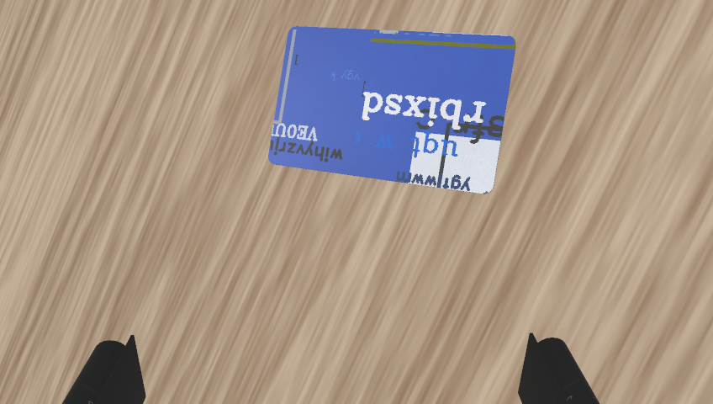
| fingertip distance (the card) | 10.4cm |
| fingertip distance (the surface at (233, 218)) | 10.8cm |
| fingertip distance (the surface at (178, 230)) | 12.5cm |
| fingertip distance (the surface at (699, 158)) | 12.6cm |
